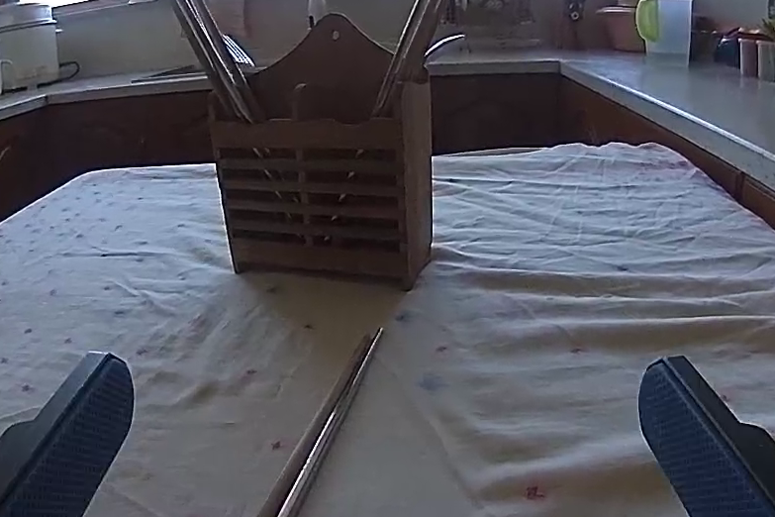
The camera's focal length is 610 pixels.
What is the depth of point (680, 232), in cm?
46.1
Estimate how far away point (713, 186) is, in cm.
57.3
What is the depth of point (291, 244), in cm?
43.2
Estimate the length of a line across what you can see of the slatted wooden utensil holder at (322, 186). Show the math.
Physical size: about 18.7 cm
Opposite edges: (321, 20), (321, 271)
Size in the image = 271 - 20 = 251 px
